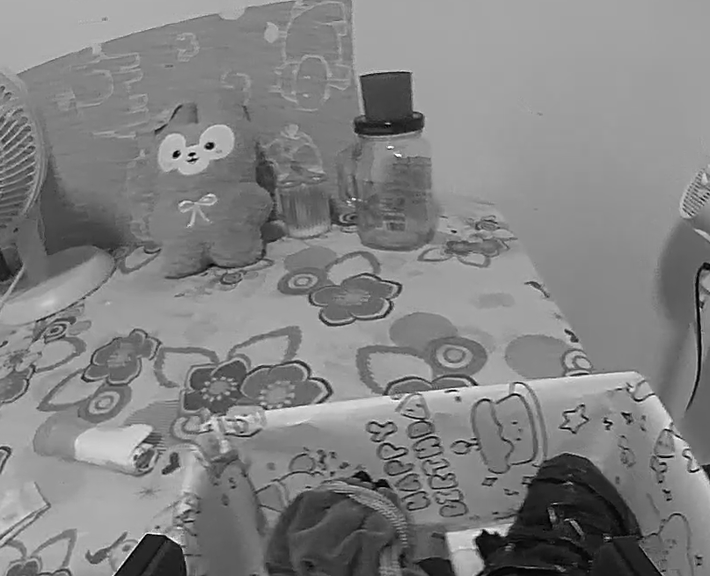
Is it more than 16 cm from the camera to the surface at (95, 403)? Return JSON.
{"answer": true}
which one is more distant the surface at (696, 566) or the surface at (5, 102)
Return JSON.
{"answer": "surface at (5, 102)"}
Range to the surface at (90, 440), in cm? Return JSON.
{"answer_cm": 34.1}
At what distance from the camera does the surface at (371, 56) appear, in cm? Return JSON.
{"answer_cm": 62.8}
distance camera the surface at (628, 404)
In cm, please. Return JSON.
{"answer_cm": 21.5}
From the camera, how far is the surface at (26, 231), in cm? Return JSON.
{"answer_cm": 58.4}
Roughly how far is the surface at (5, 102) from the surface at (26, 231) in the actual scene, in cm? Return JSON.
{"answer_cm": 19.4}
